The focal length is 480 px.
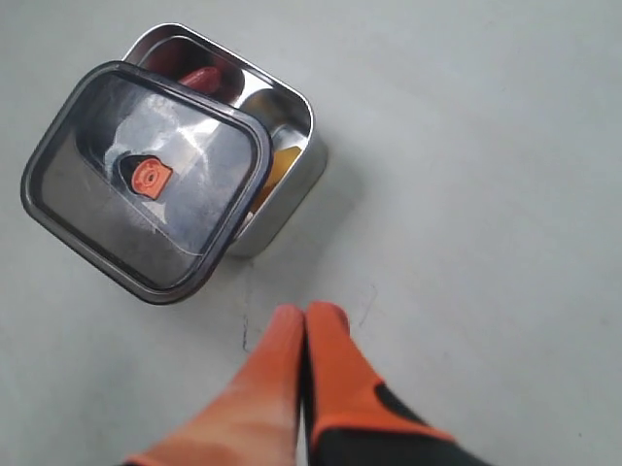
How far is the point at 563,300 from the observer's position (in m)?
0.32

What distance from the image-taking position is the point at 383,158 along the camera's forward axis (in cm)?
40.5

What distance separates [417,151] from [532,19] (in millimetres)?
142

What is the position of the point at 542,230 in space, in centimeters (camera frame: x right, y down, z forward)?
(16.4, 1.2, 33.9)

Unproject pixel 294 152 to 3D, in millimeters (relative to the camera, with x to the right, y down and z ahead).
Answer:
(-12, -52, 407)

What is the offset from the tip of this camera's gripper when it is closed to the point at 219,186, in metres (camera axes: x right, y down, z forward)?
(-0.063, -0.051, 0.217)

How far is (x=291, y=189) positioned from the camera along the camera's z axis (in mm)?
385

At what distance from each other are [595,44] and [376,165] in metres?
0.19

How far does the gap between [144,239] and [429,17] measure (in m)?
0.31

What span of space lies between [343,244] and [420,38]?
0.20 meters

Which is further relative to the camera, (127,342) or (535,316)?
(127,342)

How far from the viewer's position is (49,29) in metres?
0.64

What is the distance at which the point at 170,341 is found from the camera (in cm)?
41.2

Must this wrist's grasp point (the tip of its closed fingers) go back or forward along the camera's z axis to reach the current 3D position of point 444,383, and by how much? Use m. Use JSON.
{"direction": "forward", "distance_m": 0.208}

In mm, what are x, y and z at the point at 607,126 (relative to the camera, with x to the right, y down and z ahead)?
(213, -62, 346)

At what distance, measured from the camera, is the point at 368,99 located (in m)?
0.43

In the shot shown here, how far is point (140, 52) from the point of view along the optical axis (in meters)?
0.41

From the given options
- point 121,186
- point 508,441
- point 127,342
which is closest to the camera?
point 508,441

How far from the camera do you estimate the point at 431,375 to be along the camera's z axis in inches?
13.07

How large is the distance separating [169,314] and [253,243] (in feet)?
0.34

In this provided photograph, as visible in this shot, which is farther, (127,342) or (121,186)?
(127,342)

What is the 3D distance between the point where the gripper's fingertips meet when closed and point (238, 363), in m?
0.28

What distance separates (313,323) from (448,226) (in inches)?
11.05

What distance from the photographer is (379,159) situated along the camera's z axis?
1.331 ft

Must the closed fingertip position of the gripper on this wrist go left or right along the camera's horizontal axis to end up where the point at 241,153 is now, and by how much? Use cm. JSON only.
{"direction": "left", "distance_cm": 4.7}

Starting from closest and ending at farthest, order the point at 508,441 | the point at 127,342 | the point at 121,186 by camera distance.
the point at 508,441
the point at 121,186
the point at 127,342

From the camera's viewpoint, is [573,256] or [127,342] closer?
[573,256]
